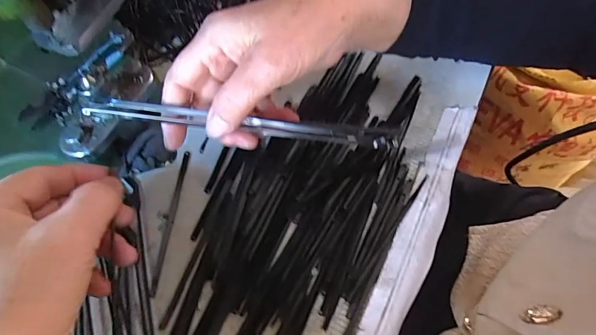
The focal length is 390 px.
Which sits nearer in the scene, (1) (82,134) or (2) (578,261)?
(2) (578,261)

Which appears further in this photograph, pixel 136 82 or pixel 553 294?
pixel 136 82

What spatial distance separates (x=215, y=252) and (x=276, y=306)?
5.1cm

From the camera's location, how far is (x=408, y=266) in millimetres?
238

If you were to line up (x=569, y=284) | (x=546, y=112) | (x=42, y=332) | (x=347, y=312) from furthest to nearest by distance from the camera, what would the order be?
(x=546, y=112) > (x=347, y=312) > (x=569, y=284) > (x=42, y=332)

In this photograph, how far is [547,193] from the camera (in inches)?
16.92

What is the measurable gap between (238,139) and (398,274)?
0.127 meters

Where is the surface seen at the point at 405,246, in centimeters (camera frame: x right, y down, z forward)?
(6.6, 4.9, 24.3)

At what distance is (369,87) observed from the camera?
0.306 meters

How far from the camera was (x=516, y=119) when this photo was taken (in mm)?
580

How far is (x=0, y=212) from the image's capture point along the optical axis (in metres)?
0.168

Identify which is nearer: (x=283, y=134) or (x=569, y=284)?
(x=569, y=284)

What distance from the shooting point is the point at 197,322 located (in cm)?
22.9

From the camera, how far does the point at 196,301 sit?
23.5cm

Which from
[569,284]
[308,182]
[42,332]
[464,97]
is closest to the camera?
[42,332]

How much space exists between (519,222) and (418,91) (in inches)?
6.34

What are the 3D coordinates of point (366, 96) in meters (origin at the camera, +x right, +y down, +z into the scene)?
(0.053, -0.055, 0.302)

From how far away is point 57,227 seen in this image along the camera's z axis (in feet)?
0.542

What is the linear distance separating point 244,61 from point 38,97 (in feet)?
0.538

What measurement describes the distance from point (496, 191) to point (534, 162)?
0.806 feet

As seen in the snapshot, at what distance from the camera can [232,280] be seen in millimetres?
238

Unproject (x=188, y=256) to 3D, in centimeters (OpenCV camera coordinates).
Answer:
(-6.9, 5.6, 24.9)

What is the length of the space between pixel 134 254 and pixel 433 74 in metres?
0.248
